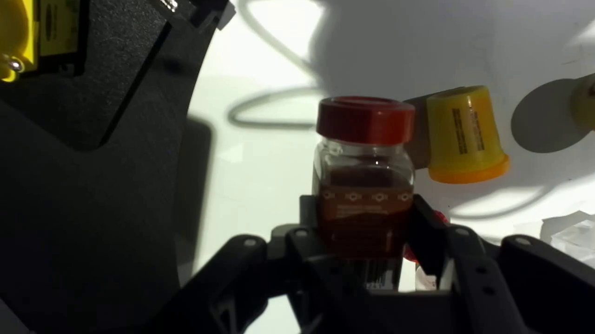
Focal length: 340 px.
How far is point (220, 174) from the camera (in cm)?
29.9
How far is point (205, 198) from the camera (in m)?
0.31
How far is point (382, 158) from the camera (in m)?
0.15
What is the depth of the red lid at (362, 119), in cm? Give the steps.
Actual size ≈ 4.0 cm
Edge pixels: (318, 116), (412, 124)
Size in pixels = √((412 − 318)² + (124 − 116)²) = 94 px
Depth = focal length × actual size / size in pixels = 340 × 4.0 / 94 = 14.5 cm
